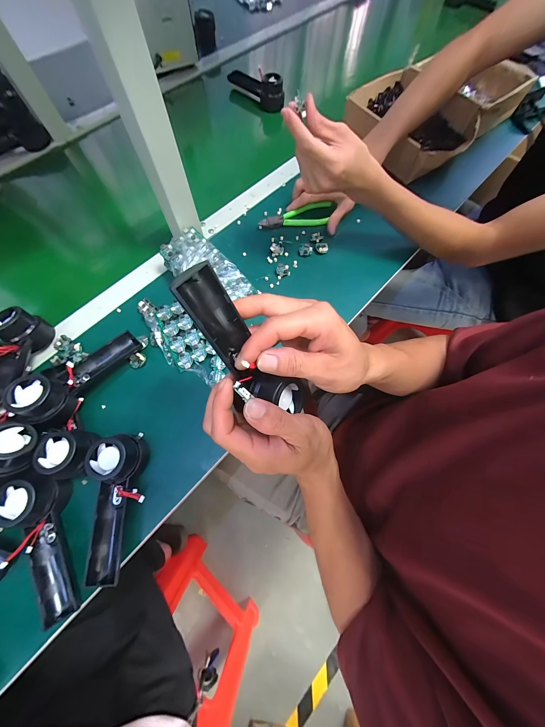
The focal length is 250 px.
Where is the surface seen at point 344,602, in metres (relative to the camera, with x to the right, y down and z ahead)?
(0.078, 0.258, 0.268)

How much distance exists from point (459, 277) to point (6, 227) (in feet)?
4.40

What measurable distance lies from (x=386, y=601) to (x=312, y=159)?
1.582 feet

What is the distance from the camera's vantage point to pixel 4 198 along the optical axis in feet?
2.53

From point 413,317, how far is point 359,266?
29.0 centimetres

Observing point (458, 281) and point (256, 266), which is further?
point (458, 281)

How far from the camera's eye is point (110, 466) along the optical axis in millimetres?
300

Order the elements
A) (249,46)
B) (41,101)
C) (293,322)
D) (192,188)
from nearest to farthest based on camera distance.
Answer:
(293,322) < (41,101) < (249,46) < (192,188)

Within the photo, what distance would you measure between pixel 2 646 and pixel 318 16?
158.2 centimetres

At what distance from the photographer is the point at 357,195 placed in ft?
1.19

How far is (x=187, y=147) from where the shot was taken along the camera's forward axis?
0.87 meters

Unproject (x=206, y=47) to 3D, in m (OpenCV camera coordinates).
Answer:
(-0.176, -0.843, 0.663)

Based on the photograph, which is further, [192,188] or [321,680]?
[192,188]

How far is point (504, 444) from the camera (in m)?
0.18

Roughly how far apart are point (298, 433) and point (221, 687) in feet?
2.70

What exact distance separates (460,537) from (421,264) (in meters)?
0.72

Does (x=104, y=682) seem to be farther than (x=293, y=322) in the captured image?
Yes

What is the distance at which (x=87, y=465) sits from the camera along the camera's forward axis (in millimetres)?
297

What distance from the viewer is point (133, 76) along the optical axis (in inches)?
9.79

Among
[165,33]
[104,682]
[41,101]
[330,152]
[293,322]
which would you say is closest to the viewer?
[293,322]

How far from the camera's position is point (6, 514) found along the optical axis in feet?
0.91

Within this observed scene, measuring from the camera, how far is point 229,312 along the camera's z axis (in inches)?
8.06

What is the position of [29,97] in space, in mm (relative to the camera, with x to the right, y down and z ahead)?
(-463, -508, 473)
